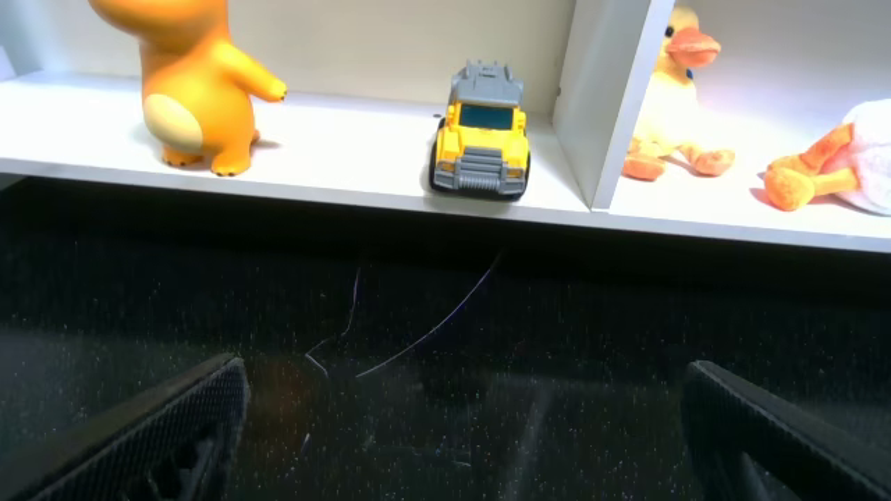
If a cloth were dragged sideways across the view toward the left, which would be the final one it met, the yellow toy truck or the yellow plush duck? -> the yellow toy truck
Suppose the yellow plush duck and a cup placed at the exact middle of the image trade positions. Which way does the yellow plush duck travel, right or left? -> left
